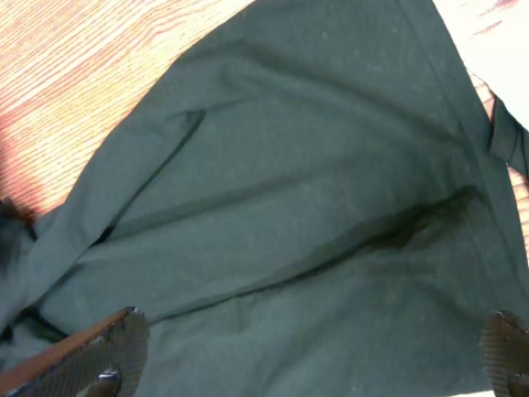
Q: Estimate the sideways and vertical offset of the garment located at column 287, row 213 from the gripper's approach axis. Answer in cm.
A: left 2.2 cm, then down 5.7 cm
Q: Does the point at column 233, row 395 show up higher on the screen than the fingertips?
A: no
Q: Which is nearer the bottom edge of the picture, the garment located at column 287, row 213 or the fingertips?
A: the fingertips
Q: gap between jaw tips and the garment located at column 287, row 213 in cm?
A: about 18.9 cm
